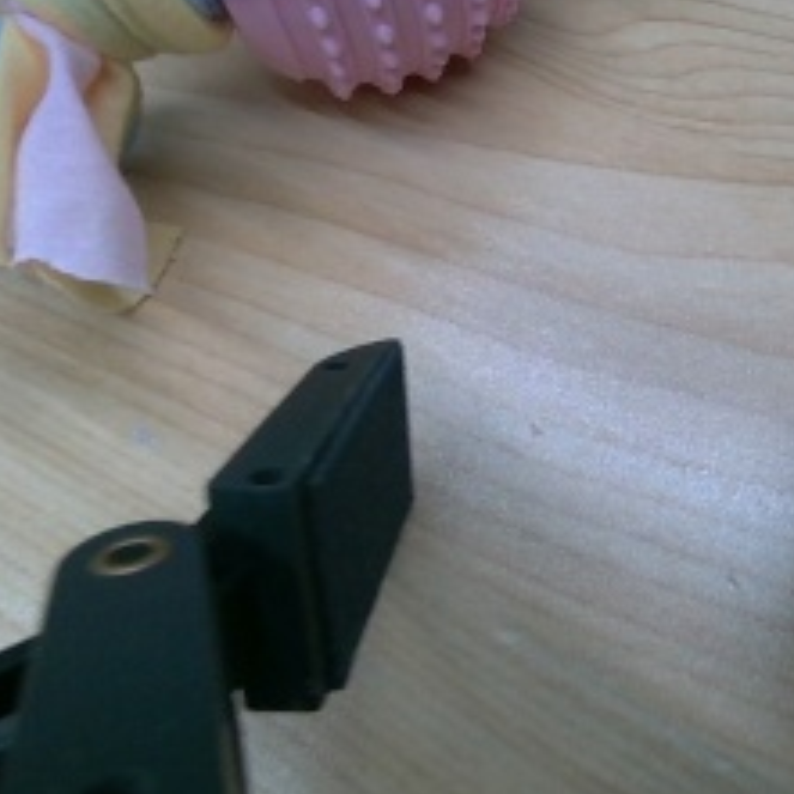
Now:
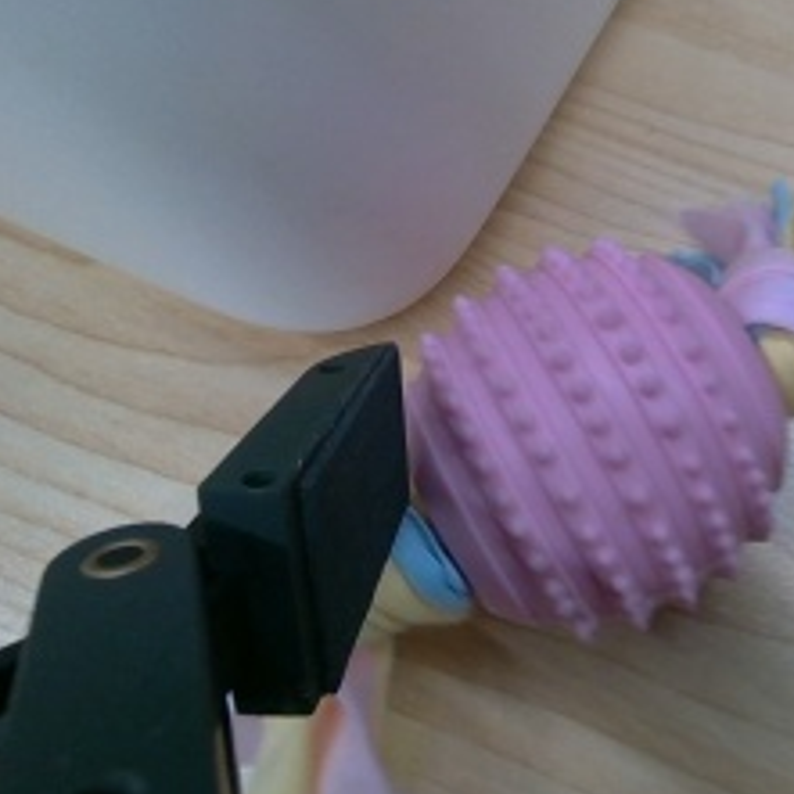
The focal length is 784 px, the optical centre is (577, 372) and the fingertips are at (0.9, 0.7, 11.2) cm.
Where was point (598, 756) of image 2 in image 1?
[354, 247]
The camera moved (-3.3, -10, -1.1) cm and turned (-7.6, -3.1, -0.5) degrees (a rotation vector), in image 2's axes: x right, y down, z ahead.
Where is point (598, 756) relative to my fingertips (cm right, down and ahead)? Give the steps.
Match in image 1: (354, 247)
Lens distortion: small
Without the rotation = (354, 247) rotated by (7.6, 3.1, 0.5) degrees = (395, 138)
Disparity in y = 138 − 756 = -618 px
Pixels from centre = 138 − 372 = -234 px
Depth = (focal length × move down − pixels from centre × move ahead) ÷ disparity = (784 × (-10) − (-234) × (-1.1)) ÷ (-618) = (-7840 − 257.4) ÷ (-618) = -8097.4 ÷ (-618) = 13.1 cm
Right of the camera = (x − centre x) × depth ÷ focal length = (598 − 577) × 13.1 ÷ 784 = 0.4 cm
Down from the camera = (y − centre y) × depth ÷ focal length = (756 − 372) × 13.1 ÷ 784 = 6.4 cm
From the fingertips = (right, down, depth) − fingertips = (0.4, 6.4, 13.1) − (0.9, 0.7, 11.2) = (-0.5, 5.7, 1.9) cm
Between the fingers? no
